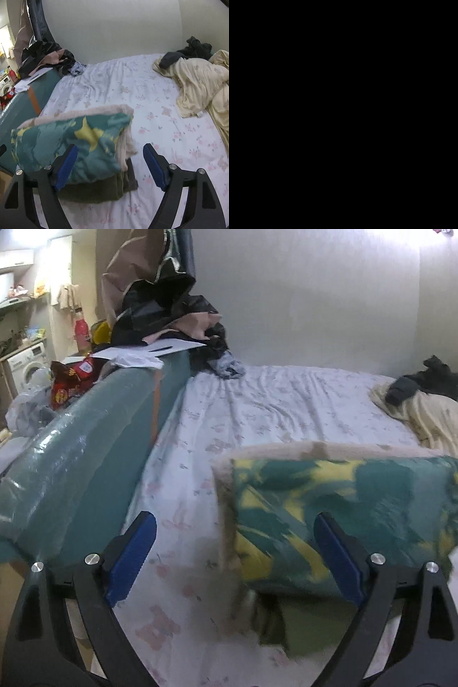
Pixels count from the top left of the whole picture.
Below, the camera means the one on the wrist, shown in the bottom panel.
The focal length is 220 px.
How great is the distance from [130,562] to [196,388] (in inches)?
30.35

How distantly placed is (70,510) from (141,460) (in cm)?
22.8

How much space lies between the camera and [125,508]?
334 millimetres

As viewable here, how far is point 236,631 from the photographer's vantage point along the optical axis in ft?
0.736

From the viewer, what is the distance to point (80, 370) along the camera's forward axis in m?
0.448

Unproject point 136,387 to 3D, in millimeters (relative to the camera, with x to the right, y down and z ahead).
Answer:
(-173, -129, 363)

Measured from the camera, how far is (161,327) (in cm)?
58.6

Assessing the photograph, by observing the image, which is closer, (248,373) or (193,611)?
(193,611)

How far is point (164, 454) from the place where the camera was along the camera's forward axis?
0.472 m

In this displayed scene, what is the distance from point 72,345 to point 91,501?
2.781m

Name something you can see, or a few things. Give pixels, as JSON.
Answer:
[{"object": "folded pants", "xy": [349, 508]}]

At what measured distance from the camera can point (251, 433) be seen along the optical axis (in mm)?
583

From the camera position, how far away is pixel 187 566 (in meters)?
0.288

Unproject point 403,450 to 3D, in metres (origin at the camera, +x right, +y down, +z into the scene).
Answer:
(0.210, -0.008, 0.199)

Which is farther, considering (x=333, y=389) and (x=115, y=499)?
(x=333, y=389)

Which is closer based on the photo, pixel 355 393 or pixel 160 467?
pixel 160 467

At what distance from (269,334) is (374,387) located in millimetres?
639

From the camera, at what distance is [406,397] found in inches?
27.02
